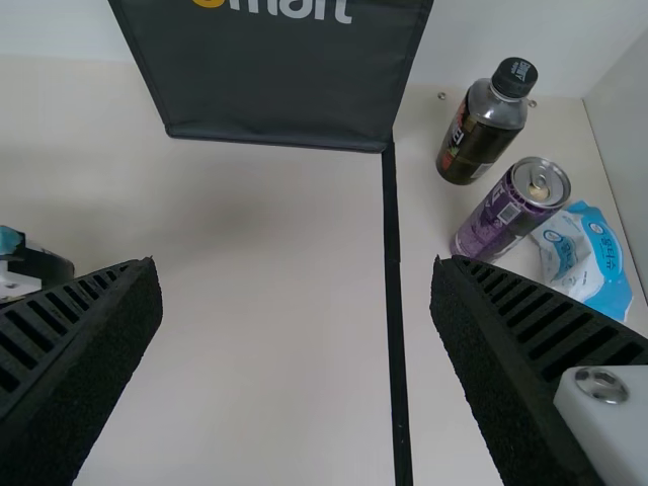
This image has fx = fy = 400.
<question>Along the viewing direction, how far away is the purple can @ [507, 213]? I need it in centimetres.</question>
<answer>I'd estimate 36.8 cm.</answer>
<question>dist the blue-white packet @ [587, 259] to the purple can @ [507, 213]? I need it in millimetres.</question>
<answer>It comes to 132 mm.</answer>
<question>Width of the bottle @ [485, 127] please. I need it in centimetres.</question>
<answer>Something like 7.0 cm.</answer>
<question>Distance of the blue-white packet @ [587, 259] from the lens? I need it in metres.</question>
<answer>The camera is 0.421 m from the blue-white packet @ [587, 259].</answer>
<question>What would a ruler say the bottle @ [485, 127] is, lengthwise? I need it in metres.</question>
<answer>About 0.164 m, I think.</answer>
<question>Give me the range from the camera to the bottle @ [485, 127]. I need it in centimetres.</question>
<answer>It's roughly 43.0 cm from the lens.</answer>
